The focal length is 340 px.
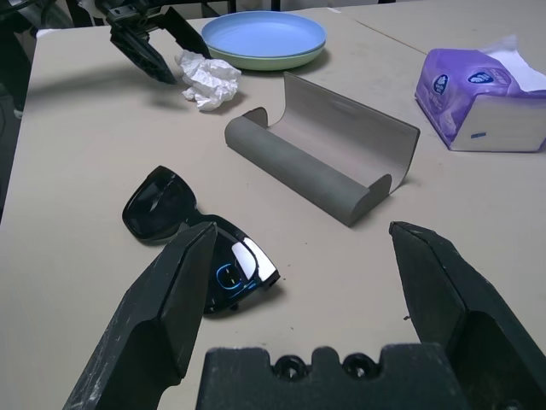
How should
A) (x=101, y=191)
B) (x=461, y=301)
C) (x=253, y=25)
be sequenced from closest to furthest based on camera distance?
(x=461, y=301), (x=101, y=191), (x=253, y=25)

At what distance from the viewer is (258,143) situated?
11.91 inches

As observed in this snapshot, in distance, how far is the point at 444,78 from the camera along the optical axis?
347 millimetres

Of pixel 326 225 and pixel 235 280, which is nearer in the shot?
pixel 235 280

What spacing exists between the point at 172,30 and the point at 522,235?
41.3 centimetres

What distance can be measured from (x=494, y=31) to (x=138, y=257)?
0.797 metres

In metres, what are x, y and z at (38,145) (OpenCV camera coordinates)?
(-0.217, -0.054, 0.314)

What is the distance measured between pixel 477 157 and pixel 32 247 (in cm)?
38.8

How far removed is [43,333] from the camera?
0.181m

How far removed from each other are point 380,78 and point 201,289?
1.490ft

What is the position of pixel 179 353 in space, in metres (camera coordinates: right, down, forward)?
(-0.023, 0.039, 0.087)

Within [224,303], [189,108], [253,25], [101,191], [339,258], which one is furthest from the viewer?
[253,25]

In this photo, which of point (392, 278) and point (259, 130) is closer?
point (392, 278)

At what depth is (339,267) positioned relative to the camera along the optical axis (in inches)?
8.81

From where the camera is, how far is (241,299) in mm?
197

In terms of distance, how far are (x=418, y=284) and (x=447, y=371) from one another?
0.148ft

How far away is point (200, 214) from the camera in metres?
0.240

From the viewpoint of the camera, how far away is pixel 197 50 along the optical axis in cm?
41.2

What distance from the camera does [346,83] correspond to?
453mm

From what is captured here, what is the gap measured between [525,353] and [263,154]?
0.251 m

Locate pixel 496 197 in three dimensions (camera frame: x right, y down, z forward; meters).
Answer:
(0.194, -0.005, 0.285)

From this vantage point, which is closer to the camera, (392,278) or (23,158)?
(392,278)

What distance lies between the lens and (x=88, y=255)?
222 mm
